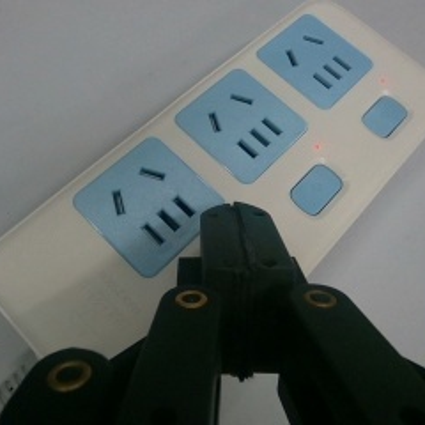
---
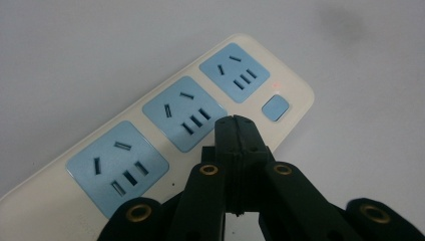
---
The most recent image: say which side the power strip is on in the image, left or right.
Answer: left
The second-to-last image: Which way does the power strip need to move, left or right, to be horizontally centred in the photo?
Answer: left
